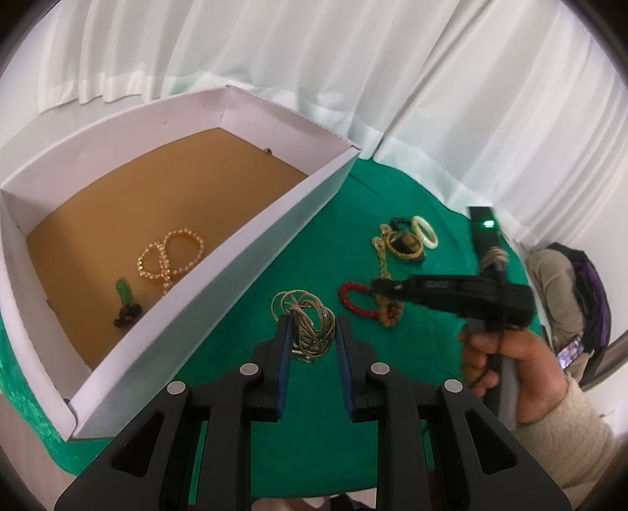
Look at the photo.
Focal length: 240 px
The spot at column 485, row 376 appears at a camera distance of 6.1 inches.
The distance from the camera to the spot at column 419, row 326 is 12.3 inches.
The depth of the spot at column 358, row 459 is 6.9 inches.
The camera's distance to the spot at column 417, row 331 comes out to 12.0 inches.
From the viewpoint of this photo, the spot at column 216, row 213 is 12.0 inches away.
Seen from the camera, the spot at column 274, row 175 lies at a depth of 15.9 inches.
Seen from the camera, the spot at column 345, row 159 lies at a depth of 12.8 inches.
